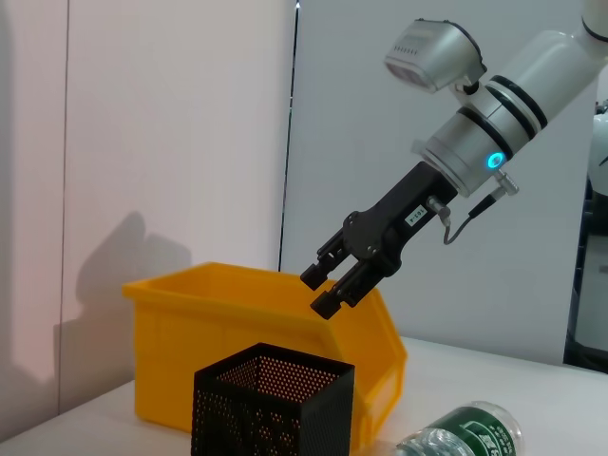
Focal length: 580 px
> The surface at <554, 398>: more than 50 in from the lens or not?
No.
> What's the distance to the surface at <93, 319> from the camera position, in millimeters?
558 mm.
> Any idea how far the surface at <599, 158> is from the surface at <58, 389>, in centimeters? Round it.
211 cm.
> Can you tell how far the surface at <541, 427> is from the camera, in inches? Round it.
22 in.
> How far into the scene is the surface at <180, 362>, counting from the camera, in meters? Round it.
0.48 m.
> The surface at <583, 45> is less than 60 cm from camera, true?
Yes.
